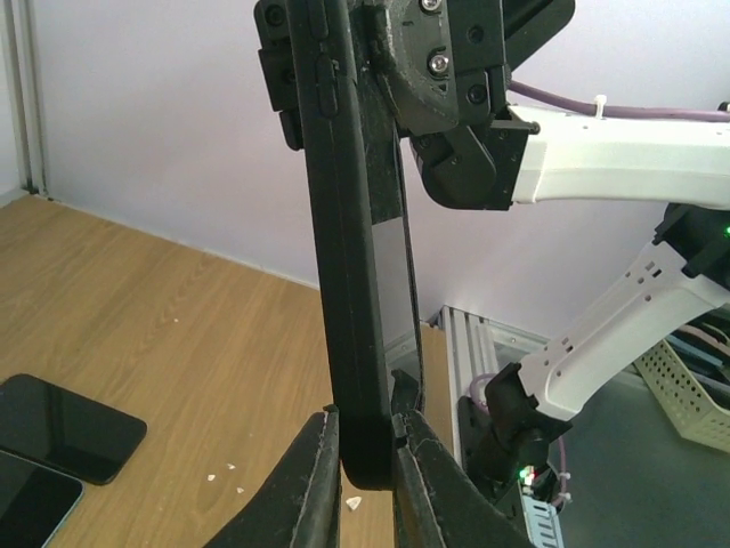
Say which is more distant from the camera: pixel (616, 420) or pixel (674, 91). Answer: Pixel (616, 420)
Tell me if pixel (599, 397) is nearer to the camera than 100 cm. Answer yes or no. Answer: Yes
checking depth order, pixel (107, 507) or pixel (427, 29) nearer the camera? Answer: Pixel (427, 29)
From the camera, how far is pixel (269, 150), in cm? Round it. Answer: 68 cm
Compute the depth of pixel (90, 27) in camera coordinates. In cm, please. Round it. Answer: 61 cm
